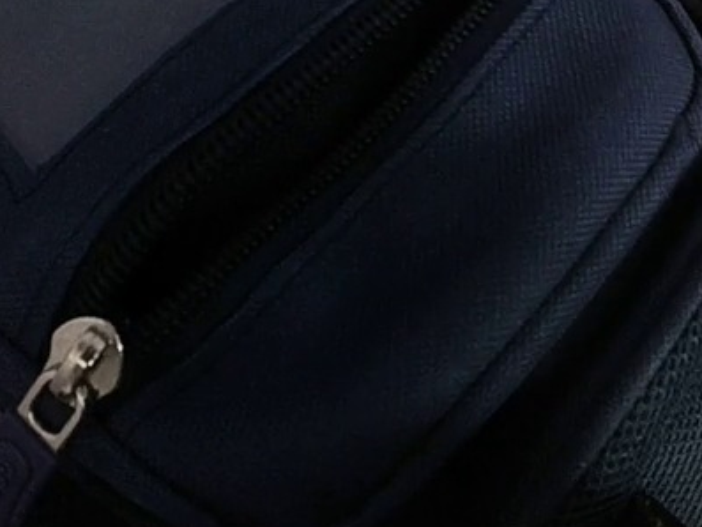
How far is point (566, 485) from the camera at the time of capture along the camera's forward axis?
7.6 cm

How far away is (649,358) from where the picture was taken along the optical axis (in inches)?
3.08

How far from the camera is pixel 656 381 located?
7.8 cm

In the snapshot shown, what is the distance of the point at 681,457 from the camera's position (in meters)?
0.079

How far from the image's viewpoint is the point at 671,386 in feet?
0.256

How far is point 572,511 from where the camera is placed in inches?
2.98

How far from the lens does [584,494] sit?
7.5 cm

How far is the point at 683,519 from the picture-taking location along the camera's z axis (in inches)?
3.09
